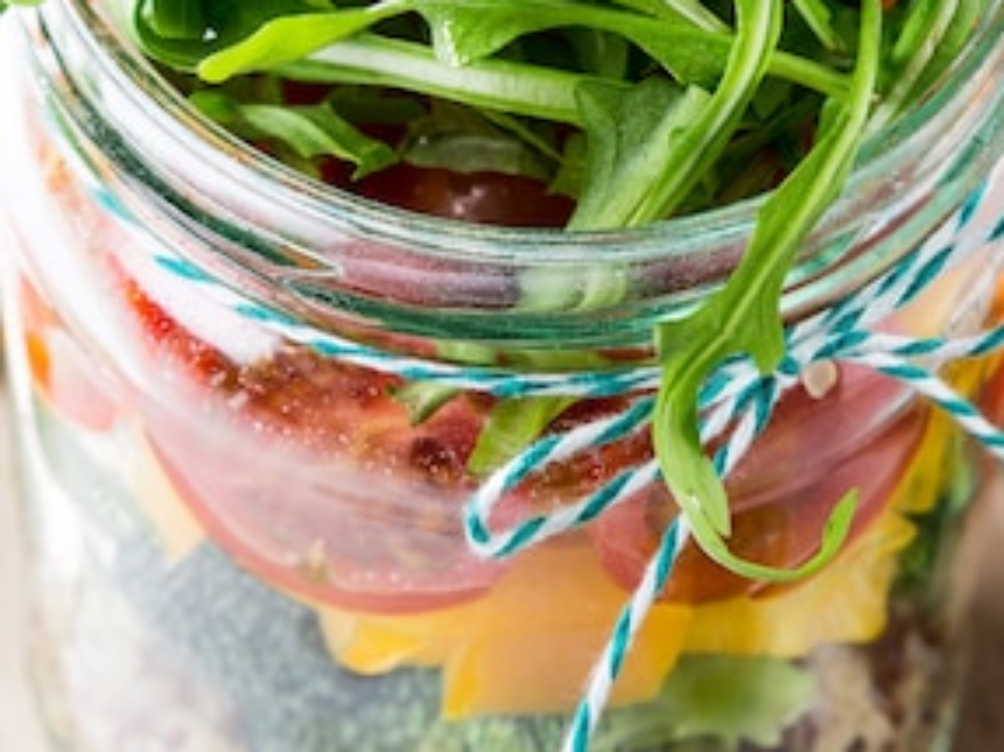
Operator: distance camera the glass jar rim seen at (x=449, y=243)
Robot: 16.2 inches.
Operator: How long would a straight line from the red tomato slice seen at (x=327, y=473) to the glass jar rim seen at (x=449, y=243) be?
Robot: 1.6 inches.
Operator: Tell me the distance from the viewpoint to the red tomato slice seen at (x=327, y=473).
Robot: 17.4 inches.
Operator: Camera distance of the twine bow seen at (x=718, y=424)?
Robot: 16.9 inches.
